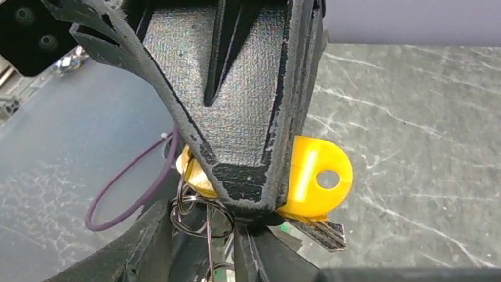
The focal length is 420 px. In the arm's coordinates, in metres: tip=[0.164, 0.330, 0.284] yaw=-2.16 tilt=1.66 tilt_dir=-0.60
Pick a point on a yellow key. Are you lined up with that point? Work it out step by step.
Yellow key: at (312, 177)
Going straight down, the gripper lands at: (204, 212)
Error right in the image ≈ 0.037 m
Error up in the image ≈ -0.017 m (as if seen from straight overhead; perspective puts the point's pixel above the landing spot)
Image right, in the arm's axes = (cos(yaw), sin(yaw)) = (cos(-2.16), sin(-2.16)) = (-0.556, -0.831)
Image up, in the arm's axes = (-sin(yaw), cos(yaw)) = (0.831, -0.556)
Move = error right * image right + error up * image up = 0.037 * (-0.556, -0.831) + (-0.017) * (0.831, -0.556) = (-0.035, -0.021) m
Goal = tip + move = (0.164, 0.330) + (-0.035, -0.021) = (0.129, 0.309) m
Distance to move = sqrt((-0.035)^2 + (-0.021)^2) = 0.041 m
Lined up (within 0.02 m)? 0.041 >= 0.02, so no
